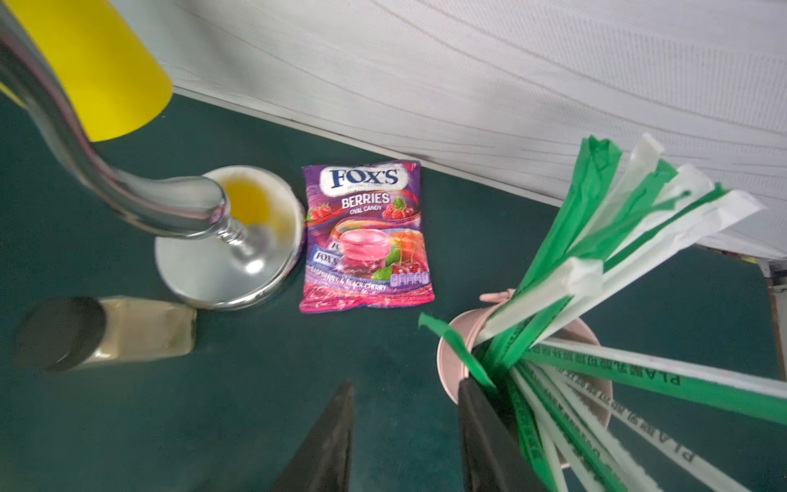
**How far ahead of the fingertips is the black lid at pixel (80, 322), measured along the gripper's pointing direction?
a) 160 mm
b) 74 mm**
b

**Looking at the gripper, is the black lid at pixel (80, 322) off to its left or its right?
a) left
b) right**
a

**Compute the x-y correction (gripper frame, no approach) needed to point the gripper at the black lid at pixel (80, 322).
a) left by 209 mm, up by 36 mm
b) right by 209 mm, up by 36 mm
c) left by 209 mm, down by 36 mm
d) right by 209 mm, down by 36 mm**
c

